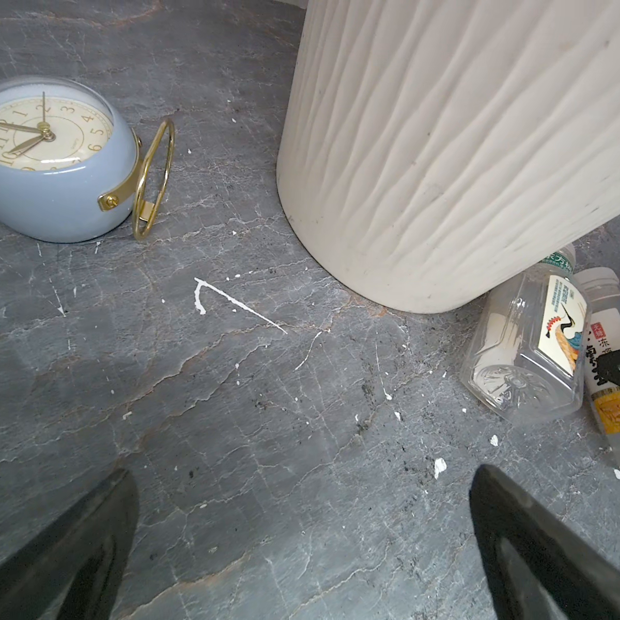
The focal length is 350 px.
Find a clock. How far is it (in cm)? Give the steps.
Pixel: (53, 164)
Edge pixels: (30, 236), (86, 87)
Apparent size = √((86 − 30)² + (236 − 87)²) = 159 px
True size ≈ 9.0 cm
Distance = focal length × true size / apparent size = 350 × 9.0 / 159 = 19.8 cm
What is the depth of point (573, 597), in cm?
6.1
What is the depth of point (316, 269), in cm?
26.5
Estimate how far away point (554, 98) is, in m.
0.12
